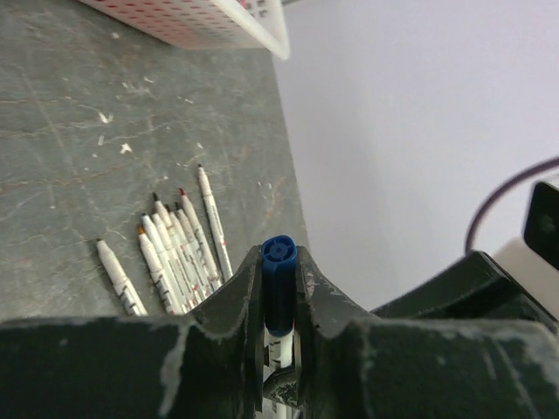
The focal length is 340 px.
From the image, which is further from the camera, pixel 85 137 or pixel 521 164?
pixel 521 164

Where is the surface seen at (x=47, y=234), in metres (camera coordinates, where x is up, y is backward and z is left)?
(-0.013, -0.177, 0.125)

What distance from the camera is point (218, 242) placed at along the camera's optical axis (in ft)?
1.107

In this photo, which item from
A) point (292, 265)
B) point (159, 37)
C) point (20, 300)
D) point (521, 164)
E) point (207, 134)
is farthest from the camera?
point (521, 164)

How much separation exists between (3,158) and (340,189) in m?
0.628

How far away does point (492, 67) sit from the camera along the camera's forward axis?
24.97 inches

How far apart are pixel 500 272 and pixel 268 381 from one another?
0.121 m

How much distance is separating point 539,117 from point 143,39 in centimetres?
67.8

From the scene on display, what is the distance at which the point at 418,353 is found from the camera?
32 mm

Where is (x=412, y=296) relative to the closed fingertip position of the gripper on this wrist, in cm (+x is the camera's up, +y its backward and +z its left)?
(-2.4, -2.0, -6.6)

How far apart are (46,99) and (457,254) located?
2.322ft

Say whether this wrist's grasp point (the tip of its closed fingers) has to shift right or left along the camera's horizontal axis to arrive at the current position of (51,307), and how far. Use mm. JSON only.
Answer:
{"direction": "left", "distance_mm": 117}

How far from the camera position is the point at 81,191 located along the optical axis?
202 millimetres

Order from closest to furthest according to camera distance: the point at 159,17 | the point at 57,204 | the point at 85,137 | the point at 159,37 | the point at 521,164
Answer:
the point at 57,204 → the point at 85,137 → the point at 159,17 → the point at 159,37 → the point at 521,164

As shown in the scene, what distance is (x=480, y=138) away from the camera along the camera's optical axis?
65.3cm

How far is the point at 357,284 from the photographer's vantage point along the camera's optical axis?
0.750m

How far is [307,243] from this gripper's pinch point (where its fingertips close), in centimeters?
57.0

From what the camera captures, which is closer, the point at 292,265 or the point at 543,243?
the point at 292,265

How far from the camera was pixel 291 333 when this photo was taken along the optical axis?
127mm

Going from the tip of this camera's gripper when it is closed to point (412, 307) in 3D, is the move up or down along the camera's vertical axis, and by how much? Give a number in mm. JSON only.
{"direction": "down", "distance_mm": 29}

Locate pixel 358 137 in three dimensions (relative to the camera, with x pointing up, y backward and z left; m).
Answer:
(0.150, -0.716, -0.154)

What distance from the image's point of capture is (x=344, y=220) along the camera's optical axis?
0.741 m

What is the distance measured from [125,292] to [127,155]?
9.9 cm

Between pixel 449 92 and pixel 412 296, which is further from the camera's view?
pixel 449 92

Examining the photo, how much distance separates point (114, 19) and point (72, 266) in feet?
0.629

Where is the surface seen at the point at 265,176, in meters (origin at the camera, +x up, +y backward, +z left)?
(0.050, -0.530, 0.031)

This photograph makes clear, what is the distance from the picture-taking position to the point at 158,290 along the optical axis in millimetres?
247
